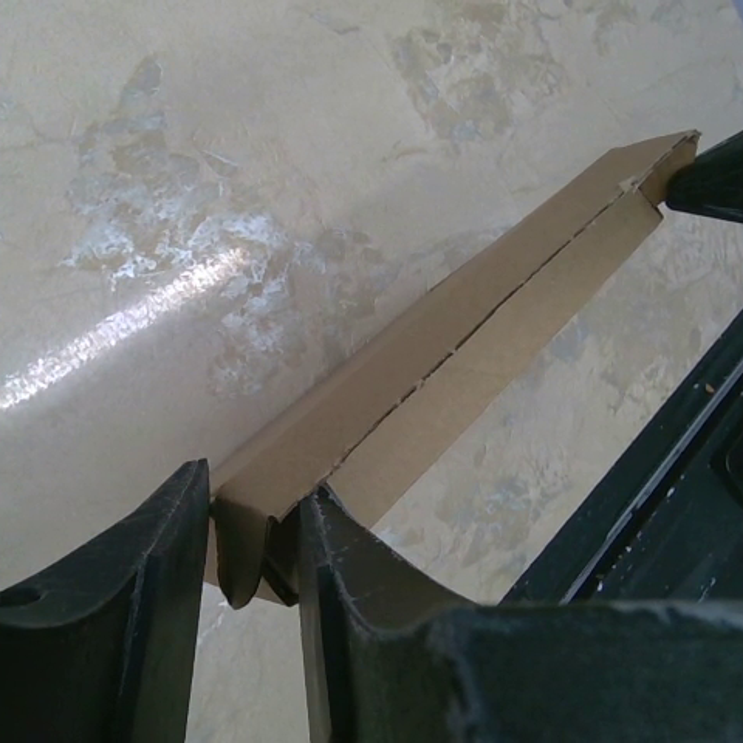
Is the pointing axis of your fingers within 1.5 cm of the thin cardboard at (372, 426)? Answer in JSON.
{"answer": false}

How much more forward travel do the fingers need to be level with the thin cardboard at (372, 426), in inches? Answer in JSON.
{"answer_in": 0.5}

